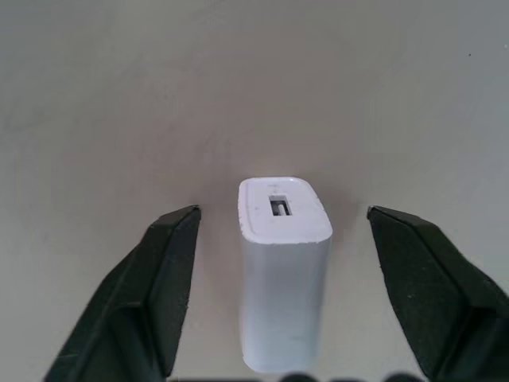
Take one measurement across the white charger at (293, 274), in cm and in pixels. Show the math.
Physical span ≈ 2.2 cm
Endpoints: (243, 275), (325, 274)
Span in pixels = sqrt((325 - 243)^2 + (275 - 274)^2) = 82 px
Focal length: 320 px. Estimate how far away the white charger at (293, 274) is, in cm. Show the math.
Distance = focal length * physical span / span in pixels = 320 * 2.2 / 82 = 8.6 cm
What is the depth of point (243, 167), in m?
0.104
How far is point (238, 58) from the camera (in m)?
0.089
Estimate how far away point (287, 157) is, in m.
0.104
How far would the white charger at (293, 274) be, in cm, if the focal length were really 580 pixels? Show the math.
Distance = focal length * physical span / span in pixels = 580 * 2.2 / 82 = 15.6 cm
